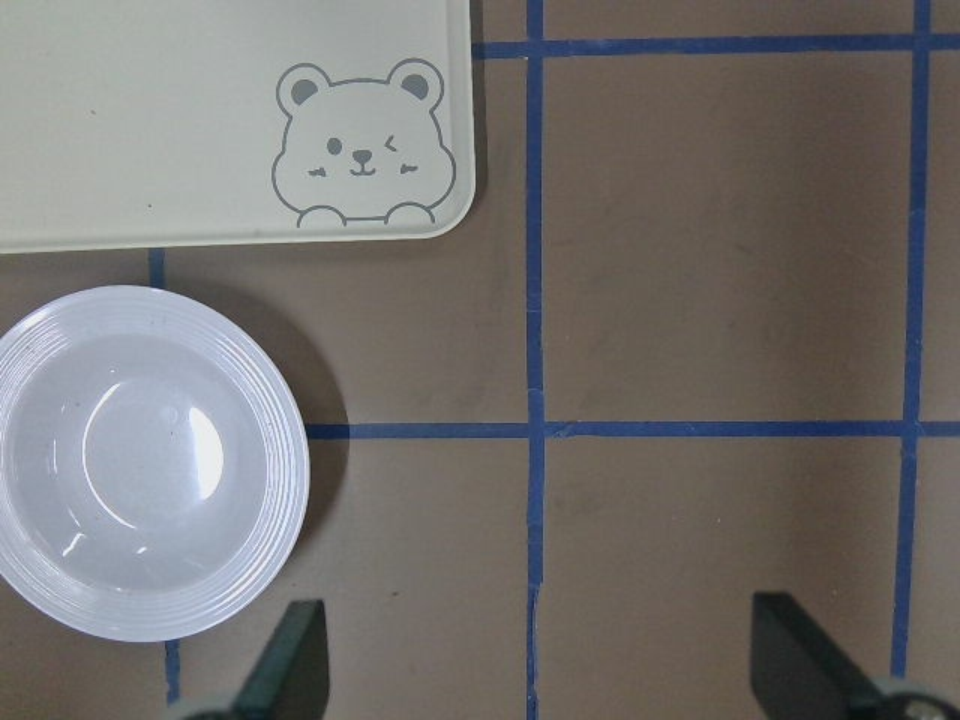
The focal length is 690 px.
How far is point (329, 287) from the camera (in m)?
0.444
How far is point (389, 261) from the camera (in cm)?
44.1
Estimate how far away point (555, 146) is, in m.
0.433
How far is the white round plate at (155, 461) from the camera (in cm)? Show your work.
Actual span ≈ 22.2 cm
Edge pixels: (154, 290), (154, 639)
Apparent span = 639 - 290 = 349 px
Distance from the camera = focal length * actual span / apparent span = 690 * 22.2 / 349 = 43.9 cm
